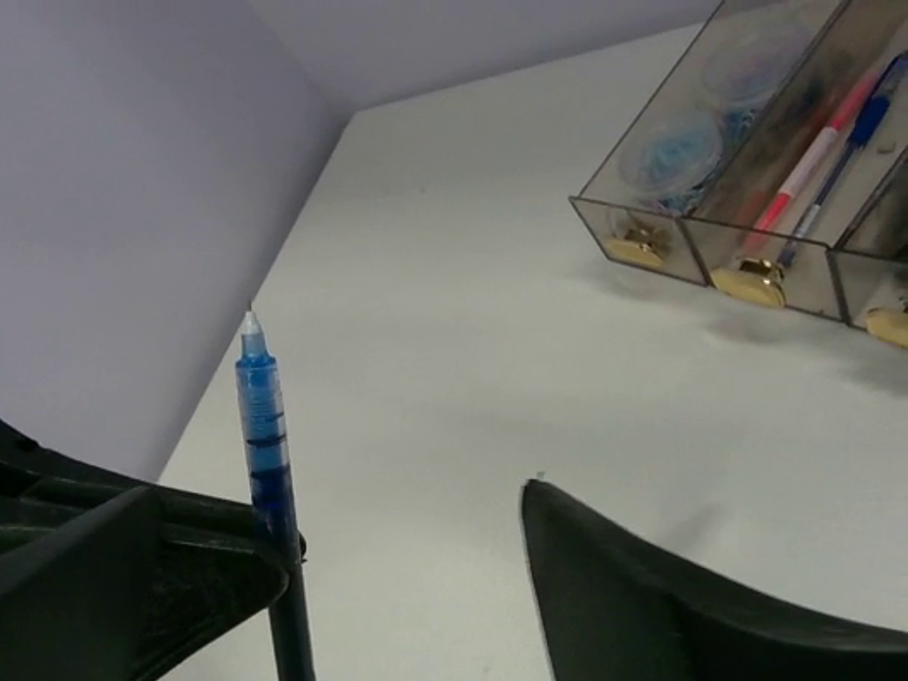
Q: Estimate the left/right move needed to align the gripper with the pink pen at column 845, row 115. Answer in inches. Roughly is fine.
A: right: 12 inches
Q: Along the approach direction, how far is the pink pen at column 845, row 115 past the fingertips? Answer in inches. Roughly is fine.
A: 12 inches
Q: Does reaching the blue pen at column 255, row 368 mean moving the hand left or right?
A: left
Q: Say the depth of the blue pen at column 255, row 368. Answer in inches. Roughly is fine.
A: 6 inches
